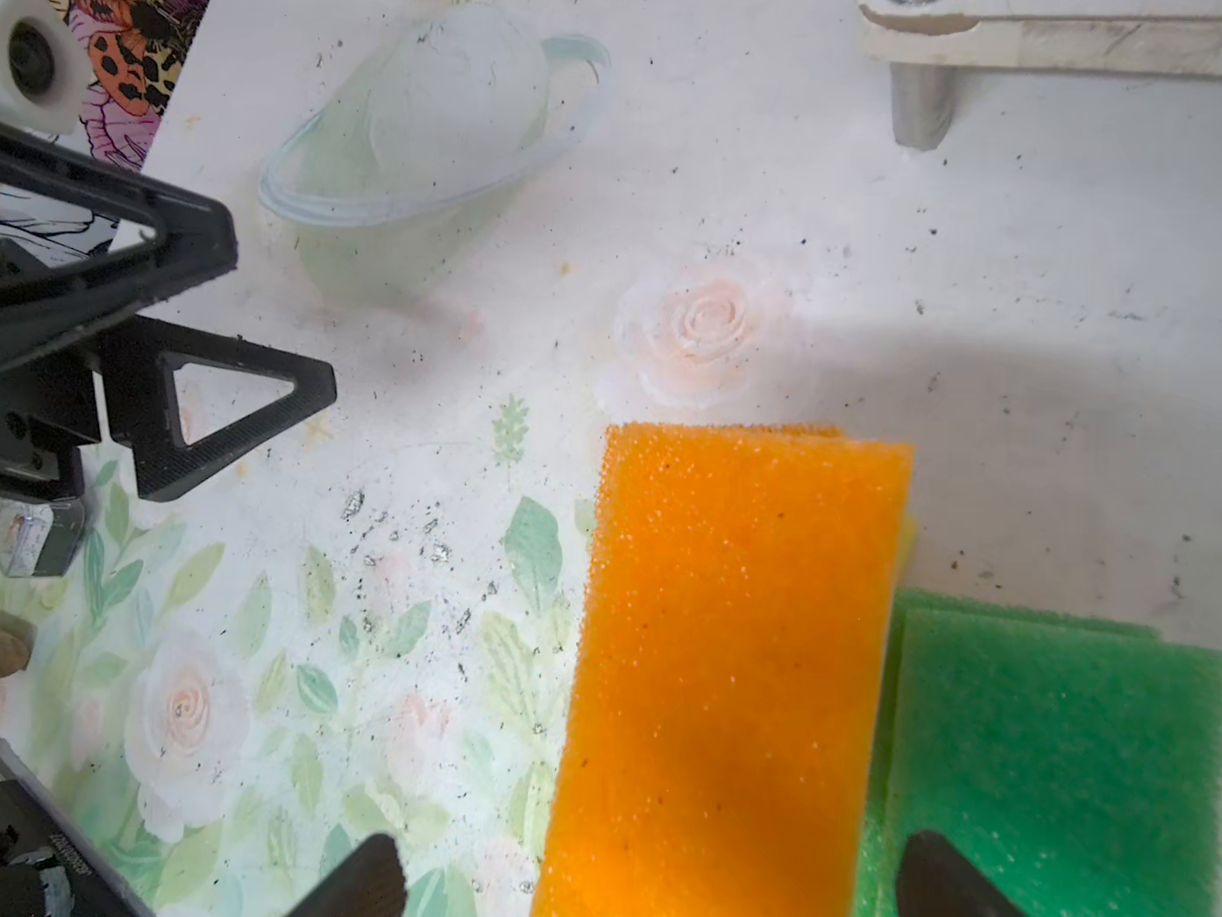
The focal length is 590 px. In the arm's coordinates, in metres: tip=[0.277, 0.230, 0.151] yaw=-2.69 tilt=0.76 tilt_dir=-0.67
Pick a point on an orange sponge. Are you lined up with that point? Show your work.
Orange sponge: at (710, 785)
Going straight down, the gripper lands at: (715, 811)
Gap right in the picture ≈ -0.001 m
Gap up in the picture ≈ 0.005 m
Picture right, in the arm's axes = (cos(yaw), sin(yaw)) = (cos(-2.69), sin(-2.69)) = (-0.900, -0.436)
Picture up, in the arm's axes = (-sin(yaw), cos(yaw)) = (0.436, -0.900)
Move = gap right × picture right + gap up × picture up = -0.001 × (-0.900, -0.436) + 0.005 × (0.436, -0.900) = (0.003, -0.004) m
Goal = tip + move = (0.277, 0.230) + (0.003, -0.004) = (0.280, 0.226) m
Distance to move = √(0.003² + (-0.004)²) = 0.005 m
Lined up (within 0.02 m)? 0.005 < 0.02, so yes
